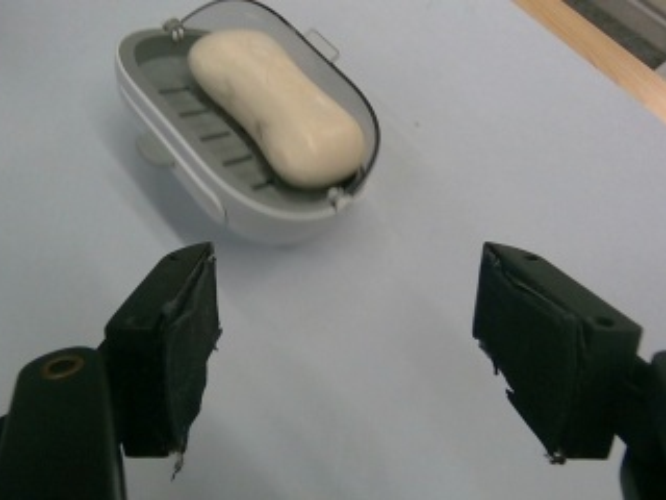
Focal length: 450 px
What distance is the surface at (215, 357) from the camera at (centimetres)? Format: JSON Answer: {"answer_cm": 20.6}
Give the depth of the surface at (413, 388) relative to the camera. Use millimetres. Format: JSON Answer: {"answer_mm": 212}
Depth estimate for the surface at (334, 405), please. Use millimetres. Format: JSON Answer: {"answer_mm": 204}
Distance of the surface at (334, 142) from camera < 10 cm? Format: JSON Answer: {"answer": false}
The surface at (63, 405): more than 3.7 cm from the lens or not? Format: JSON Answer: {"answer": true}
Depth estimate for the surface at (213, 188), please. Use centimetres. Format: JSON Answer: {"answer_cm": 18.4}
